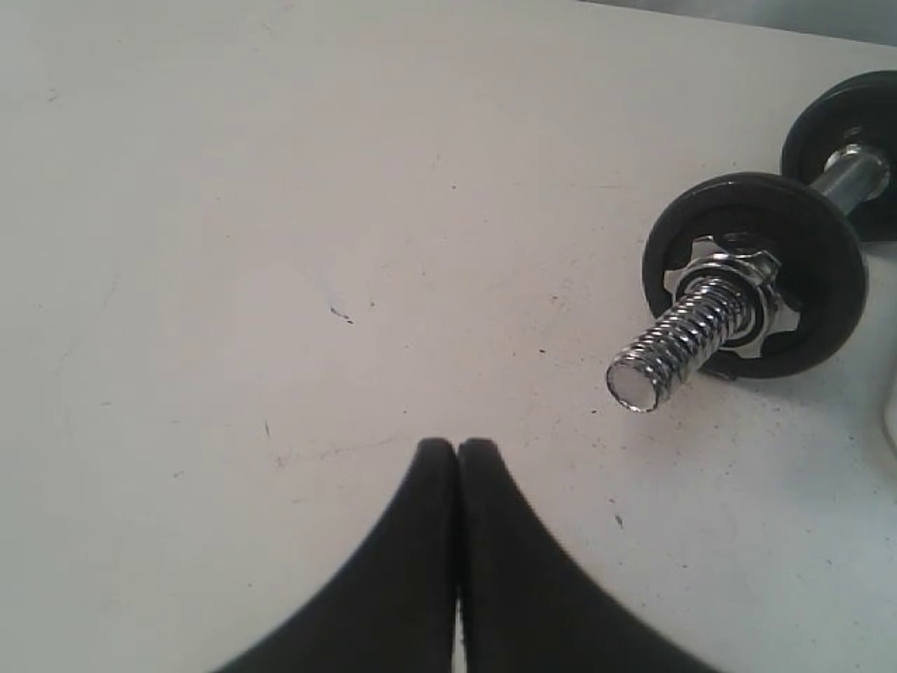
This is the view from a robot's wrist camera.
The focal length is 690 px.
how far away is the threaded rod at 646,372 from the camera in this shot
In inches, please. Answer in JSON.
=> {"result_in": 8.4}
